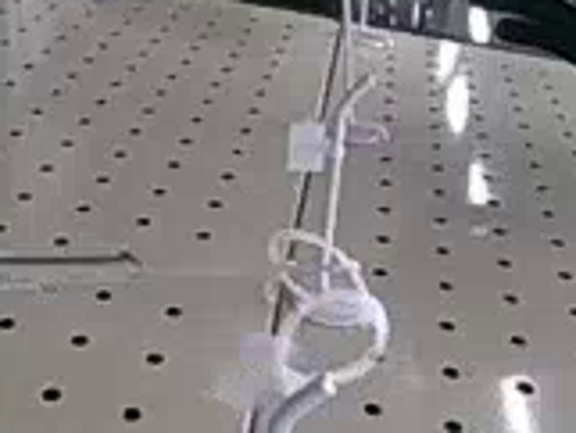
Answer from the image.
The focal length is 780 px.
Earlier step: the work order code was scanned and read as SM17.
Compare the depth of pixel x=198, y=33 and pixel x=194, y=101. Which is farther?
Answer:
Pixel x=198, y=33.
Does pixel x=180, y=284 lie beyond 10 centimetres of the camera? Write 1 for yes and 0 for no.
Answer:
1
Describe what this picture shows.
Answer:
A looped white cable or cord runs along a light grey surface dotted with rows of small dark holes, with small pale square pieces beside it.
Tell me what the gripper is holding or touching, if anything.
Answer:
No gripper can be clearly seen holding or touching anything.
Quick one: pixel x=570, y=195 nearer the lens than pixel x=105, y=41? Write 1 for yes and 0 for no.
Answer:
1
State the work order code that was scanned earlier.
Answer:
SM17
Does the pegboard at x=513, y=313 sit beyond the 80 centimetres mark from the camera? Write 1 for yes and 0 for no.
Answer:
0
